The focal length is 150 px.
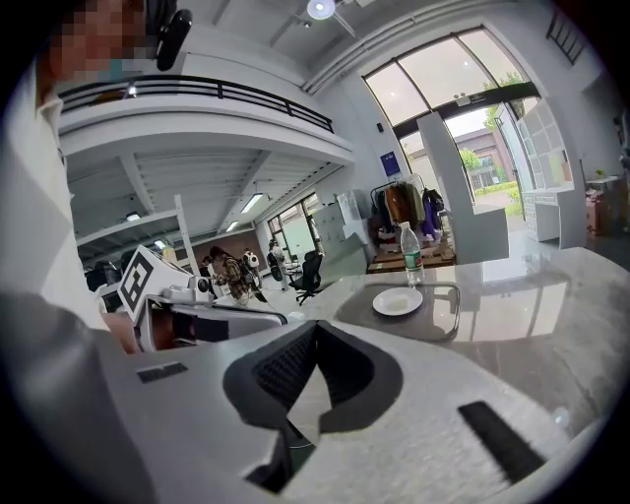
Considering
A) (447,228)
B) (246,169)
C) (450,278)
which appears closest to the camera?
(450,278)

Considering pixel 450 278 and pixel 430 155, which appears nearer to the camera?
pixel 450 278

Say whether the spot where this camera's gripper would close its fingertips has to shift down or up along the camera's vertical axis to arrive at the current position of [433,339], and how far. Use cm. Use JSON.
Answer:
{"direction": "down", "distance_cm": 14.9}

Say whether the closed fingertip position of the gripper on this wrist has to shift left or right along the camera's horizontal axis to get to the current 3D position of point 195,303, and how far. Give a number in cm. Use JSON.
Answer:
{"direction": "left", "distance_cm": 13.5}

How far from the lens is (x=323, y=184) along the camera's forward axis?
12.738 feet

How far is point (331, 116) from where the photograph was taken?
10.296 ft

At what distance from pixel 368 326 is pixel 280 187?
14.216 ft

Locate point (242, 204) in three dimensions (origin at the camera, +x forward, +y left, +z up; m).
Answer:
(3.926, 2.161, 1.195)

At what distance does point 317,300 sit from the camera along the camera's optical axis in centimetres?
64.9

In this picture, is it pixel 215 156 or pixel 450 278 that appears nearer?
pixel 450 278

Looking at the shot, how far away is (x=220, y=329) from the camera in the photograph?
100 mm

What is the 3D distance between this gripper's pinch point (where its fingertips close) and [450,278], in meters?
0.57

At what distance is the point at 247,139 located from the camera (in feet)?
4.80

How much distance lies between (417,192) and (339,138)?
78.16 inches

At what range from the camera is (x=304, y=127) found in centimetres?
205.6

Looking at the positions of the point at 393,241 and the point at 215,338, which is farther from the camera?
the point at 393,241

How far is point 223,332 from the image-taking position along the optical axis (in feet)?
0.33

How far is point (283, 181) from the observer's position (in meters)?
3.73

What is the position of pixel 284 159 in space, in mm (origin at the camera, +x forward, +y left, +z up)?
(2762, 670, 1763)

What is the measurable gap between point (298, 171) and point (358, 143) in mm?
1604

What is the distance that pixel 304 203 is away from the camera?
4811mm

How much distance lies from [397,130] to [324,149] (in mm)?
1790

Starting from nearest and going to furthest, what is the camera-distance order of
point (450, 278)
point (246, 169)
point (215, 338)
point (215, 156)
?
point (215, 338), point (450, 278), point (215, 156), point (246, 169)

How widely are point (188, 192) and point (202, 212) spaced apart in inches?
48.27

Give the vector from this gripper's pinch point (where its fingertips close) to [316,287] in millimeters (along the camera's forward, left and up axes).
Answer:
(2756, 15, -784)

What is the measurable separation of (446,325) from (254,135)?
7.261 feet

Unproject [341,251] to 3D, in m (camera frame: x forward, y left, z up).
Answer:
(3.402, -0.545, -0.135)
